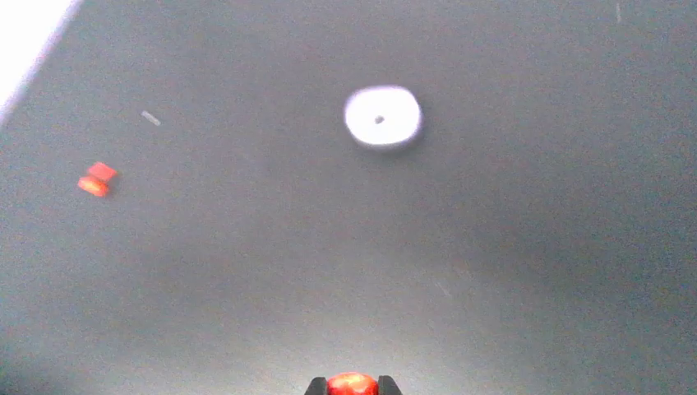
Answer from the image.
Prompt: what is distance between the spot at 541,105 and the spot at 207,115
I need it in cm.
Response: 32.6 cm.

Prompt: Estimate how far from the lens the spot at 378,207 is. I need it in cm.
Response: 29.8 cm.

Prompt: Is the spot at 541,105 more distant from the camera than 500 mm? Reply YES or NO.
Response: NO.

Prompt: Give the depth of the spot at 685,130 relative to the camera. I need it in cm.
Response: 25.5 cm.

